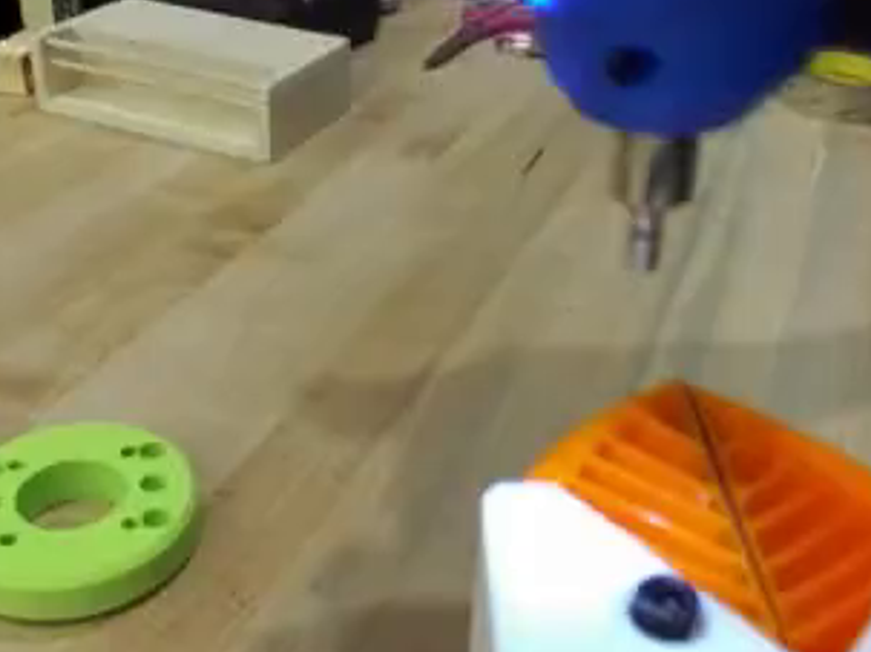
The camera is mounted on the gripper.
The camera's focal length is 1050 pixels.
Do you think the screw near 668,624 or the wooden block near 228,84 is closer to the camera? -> The screw.
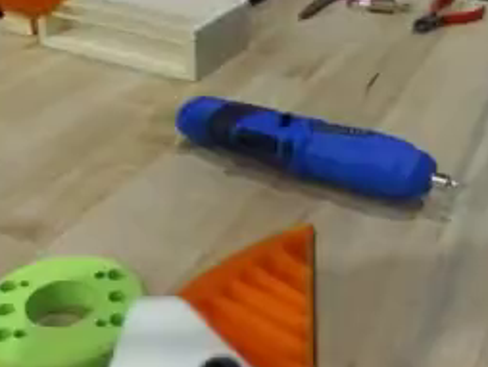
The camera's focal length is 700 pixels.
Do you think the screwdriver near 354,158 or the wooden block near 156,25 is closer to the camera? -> The screwdriver.
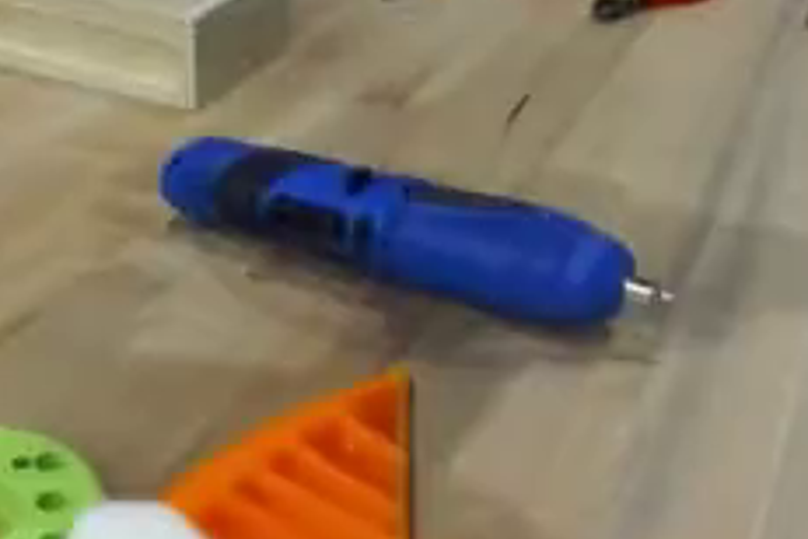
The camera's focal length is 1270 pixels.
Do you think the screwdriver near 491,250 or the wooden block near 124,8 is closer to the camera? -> The screwdriver.
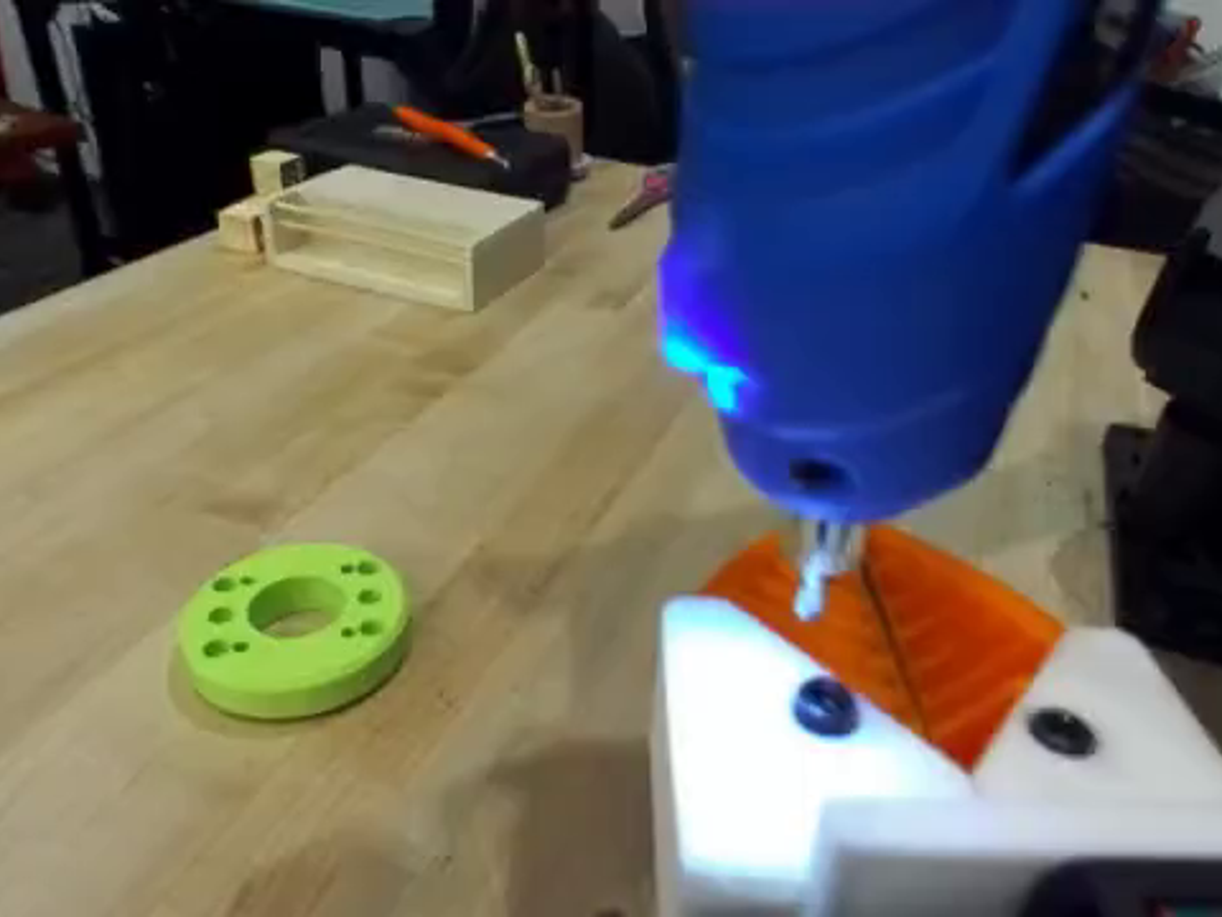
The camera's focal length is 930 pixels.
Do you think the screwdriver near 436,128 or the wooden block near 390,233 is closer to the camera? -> The wooden block.
